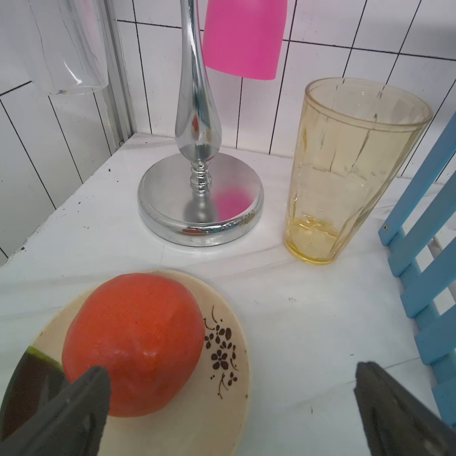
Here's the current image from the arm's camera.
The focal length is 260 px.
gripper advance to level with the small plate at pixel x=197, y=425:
2.6 cm
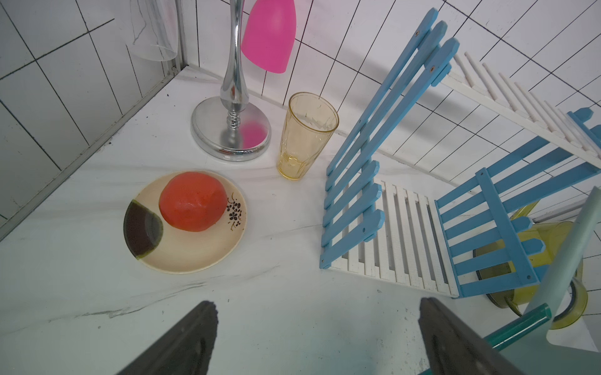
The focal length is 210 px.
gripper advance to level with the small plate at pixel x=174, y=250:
15.3 cm
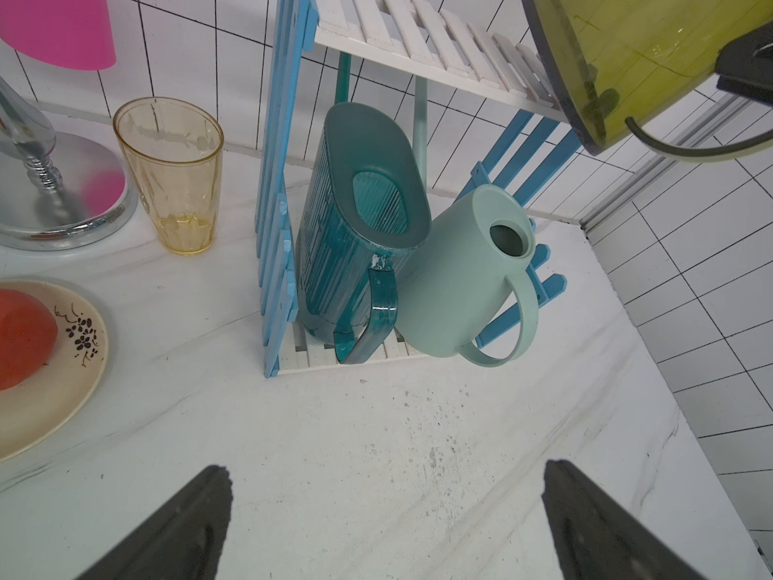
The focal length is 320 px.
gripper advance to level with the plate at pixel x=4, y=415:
12.6 cm
